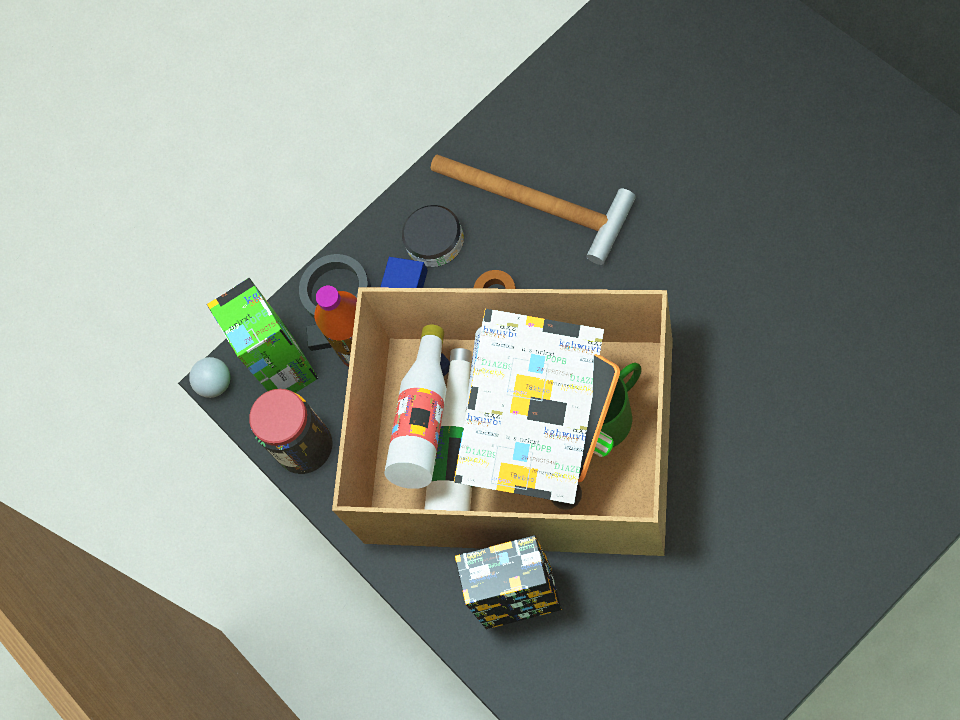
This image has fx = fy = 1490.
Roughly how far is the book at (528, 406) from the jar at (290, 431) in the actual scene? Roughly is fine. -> 31 centimeters
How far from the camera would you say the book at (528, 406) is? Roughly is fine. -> 185 centimeters
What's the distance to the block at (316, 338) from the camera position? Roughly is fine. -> 209 centimeters
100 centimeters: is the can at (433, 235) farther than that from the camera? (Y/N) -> Y
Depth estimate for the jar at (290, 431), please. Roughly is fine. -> 192 centimeters
